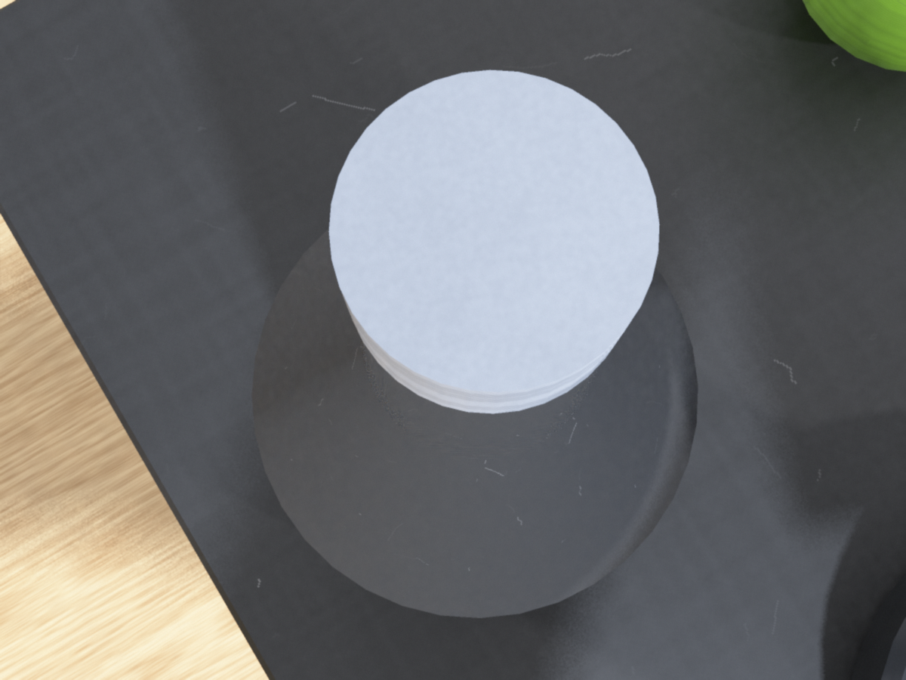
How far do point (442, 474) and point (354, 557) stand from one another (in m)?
0.042

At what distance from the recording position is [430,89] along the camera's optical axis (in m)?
0.132

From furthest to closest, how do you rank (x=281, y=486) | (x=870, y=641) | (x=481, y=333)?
(x=870, y=641) > (x=281, y=486) > (x=481, y=333)

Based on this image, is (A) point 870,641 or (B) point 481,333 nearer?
(B) point 481,333

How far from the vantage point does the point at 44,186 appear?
0.441 m

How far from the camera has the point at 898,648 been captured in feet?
1.268

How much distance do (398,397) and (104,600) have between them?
0.910m

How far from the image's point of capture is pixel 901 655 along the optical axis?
38.5 centimetres

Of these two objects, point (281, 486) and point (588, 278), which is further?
point (281, 486)

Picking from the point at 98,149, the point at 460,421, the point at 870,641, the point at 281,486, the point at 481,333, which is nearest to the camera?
the point at 481,333

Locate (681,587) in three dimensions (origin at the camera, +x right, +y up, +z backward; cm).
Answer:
(6.7, -7.3, -42.1)

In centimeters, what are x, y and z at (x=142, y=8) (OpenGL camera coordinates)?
(-9.8, 10.4, -45.0)

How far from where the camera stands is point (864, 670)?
1.324ft

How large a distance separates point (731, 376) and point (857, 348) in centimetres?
3.9

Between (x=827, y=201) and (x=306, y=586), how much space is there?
19.7 cm

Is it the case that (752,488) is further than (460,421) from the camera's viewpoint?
Yes

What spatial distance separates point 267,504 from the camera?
0.425m

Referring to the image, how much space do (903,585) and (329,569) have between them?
166mm

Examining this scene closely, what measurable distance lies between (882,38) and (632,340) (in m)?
0.233

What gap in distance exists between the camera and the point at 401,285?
0.129 meters

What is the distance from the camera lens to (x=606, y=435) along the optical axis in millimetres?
204

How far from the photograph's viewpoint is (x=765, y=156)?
0.443 meters

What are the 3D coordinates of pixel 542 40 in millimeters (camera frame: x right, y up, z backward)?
(28, 94, -449)
